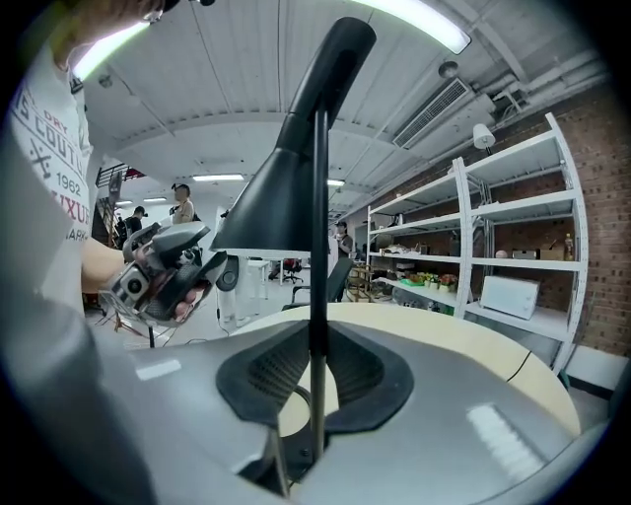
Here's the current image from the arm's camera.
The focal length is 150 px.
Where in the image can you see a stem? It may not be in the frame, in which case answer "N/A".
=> (317, 197)
